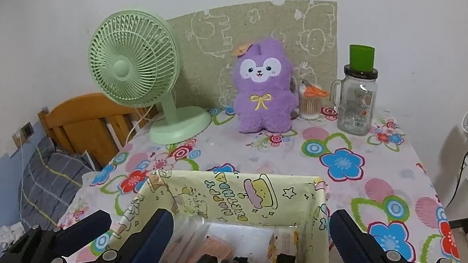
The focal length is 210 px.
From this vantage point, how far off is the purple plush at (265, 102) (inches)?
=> roughly 16.9 in
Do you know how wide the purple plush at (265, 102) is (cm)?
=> roughly 12.0 cm
